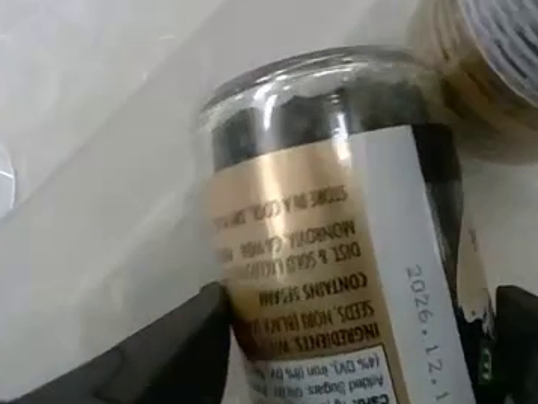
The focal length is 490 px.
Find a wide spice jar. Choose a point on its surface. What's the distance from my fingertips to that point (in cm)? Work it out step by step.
Where the fingertips would meet: pixel (368, 311), depth ~ 11.0 cm
Wide spice jar: pixel (344, 237), depth ~ 8.8 cm
Ahead = object depth - fingertip depth = 8.8 - 11.0 = -2.2 cm
Right of the fingertips ~ -0.6 cm
Down from the fingertips ~ -1.7 cm
Straight-line distance = sqrt(ahead**2 + right**2 + down**2) = sqrt((-2.2)**2 + (-0.6)**2 + (-1.7)**2) = 2.8 cm
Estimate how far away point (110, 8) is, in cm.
14.4
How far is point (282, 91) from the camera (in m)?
0.09
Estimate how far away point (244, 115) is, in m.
0.10
